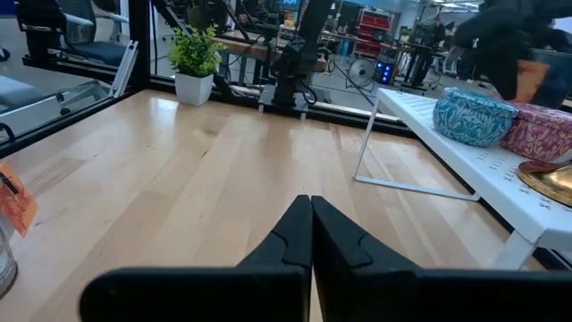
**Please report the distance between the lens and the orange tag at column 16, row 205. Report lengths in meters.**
Around 0.21 m.

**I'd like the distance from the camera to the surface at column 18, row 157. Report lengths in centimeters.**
Around 37 cm.

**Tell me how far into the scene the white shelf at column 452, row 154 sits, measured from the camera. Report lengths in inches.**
Around 9 in.

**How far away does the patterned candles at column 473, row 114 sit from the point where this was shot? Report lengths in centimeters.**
Around 24 cm.

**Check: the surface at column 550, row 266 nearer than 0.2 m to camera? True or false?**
False.

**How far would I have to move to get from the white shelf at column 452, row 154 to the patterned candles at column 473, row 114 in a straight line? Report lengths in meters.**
Around 0.04 m.

